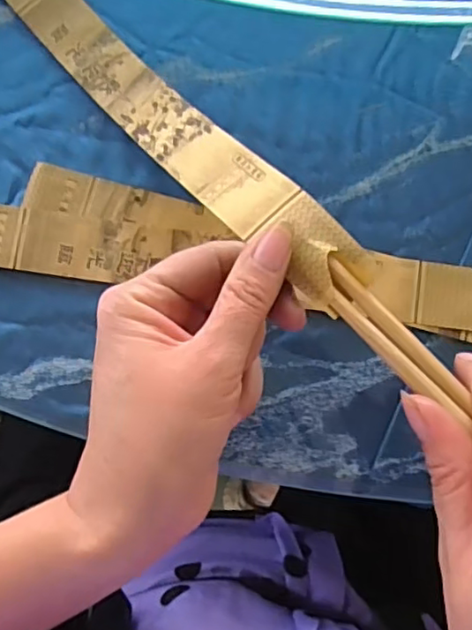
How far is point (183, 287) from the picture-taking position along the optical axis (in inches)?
9.13

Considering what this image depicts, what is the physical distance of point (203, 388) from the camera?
0.683ft

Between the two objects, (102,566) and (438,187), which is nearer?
(102,566)

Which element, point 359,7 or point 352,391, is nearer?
point 352,391

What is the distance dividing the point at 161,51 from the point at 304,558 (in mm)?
309

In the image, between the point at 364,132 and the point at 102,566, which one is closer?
the point at 102,566

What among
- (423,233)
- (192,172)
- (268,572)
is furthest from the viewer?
(268,572)

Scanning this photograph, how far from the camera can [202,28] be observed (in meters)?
0.32

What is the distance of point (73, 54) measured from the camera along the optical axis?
310 mm

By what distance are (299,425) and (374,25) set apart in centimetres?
20.8

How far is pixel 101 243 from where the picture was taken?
0.961 ft

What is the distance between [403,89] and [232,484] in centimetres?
72.0

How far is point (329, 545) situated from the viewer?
1.332 feet

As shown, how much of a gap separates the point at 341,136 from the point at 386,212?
4.5 cm

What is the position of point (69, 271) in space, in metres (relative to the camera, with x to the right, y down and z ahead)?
(-0.079, -0.021, 0.290)

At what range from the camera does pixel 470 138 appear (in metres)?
0.31

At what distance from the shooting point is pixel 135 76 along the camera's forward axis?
0.993ft

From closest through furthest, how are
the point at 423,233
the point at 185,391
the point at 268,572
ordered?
the point at 185,391 → the point at 423,233 → the point at 268,572

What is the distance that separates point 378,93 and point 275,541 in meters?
0.28

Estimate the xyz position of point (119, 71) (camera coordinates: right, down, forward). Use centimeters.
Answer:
(-5.8, -12.1, 30.5)

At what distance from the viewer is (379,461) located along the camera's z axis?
28.3 cm

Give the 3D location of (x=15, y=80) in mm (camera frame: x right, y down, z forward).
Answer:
(-112, -119, 310)

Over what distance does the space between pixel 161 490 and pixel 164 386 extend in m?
0.03
